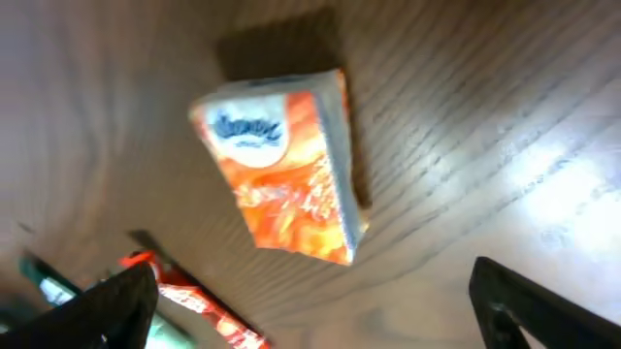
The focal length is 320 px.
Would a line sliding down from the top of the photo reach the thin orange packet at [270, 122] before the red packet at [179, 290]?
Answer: yes
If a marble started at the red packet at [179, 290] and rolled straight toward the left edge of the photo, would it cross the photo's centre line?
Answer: no
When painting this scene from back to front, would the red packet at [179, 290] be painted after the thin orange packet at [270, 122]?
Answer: no
